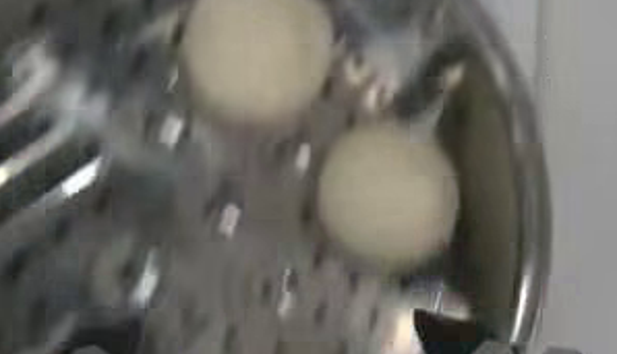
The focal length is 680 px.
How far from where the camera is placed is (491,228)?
354 mm

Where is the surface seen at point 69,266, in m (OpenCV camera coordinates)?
(-0.111, 0.041, 0.307)

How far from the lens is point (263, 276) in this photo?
344 millimetres

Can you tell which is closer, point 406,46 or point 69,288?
point 69,288

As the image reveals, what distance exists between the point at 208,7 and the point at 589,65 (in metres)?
0.388

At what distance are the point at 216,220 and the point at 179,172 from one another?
30 millimetres

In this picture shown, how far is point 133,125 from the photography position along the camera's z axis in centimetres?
32.9

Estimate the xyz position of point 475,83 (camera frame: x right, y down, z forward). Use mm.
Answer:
(84, -48, 358)

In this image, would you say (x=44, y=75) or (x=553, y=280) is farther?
(x=553, y=280)

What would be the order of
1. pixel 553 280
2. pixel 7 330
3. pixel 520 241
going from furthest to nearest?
pixel 553 280, pixel 520 241, pixel 7 330

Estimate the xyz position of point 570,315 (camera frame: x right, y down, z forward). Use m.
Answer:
(0.206, 0.110, 0.560)

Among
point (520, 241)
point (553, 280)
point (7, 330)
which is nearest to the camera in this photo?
point (7, 330)

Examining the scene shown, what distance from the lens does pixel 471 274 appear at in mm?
357

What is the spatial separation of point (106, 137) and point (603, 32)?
0.448m

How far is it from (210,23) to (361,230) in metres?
0.127

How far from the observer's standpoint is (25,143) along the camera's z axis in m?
0.307

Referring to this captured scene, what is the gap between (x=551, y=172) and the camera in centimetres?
57.8

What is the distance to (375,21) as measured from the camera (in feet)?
1.189

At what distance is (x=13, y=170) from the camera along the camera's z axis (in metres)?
0.303

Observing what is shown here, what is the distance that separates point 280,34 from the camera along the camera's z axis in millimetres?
322

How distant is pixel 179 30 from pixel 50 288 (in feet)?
0.467

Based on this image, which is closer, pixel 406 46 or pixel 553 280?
pixel 406 46

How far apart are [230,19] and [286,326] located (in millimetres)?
154
